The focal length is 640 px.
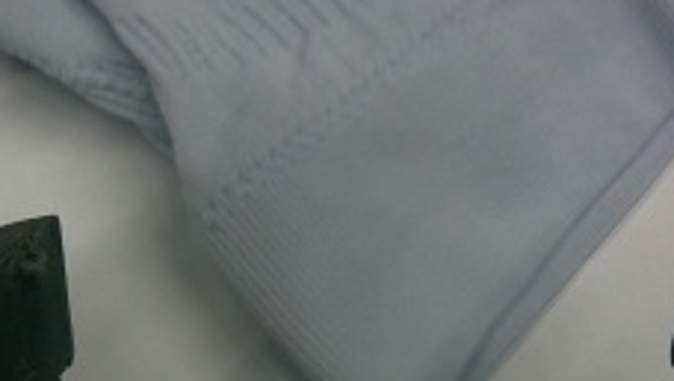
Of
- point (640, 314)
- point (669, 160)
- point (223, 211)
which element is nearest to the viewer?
point (223, 211)

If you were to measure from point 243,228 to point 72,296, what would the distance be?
4.4cm

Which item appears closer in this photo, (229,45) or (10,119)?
(229,45)

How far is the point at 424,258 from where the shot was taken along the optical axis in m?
0.139

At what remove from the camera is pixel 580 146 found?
0.163m

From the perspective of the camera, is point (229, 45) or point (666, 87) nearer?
point (229, 45)

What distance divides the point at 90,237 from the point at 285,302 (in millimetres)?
51

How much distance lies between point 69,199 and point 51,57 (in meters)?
0.033

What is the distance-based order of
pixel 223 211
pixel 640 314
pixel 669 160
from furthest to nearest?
pixel 669 160, pixel 640 314, pixel 223 211

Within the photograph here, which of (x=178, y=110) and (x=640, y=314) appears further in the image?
(x=640, y=314)

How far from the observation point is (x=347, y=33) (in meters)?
0.144

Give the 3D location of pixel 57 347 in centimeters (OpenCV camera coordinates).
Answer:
(-3.7, 2.1, 8.3)

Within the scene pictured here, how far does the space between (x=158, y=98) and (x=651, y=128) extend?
0.125m

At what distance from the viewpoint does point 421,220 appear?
141 millimetres

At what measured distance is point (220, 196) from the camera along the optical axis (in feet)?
0.401

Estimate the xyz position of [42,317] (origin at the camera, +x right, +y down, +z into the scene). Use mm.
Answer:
(-38, 16, 80)

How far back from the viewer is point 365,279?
0.131m

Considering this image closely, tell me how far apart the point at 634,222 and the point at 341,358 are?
0.084 meters

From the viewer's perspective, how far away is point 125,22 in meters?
0.128

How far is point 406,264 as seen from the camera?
13.7cm

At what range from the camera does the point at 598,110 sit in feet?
0.543

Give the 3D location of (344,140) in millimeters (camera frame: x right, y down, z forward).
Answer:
(1, -10, 136)
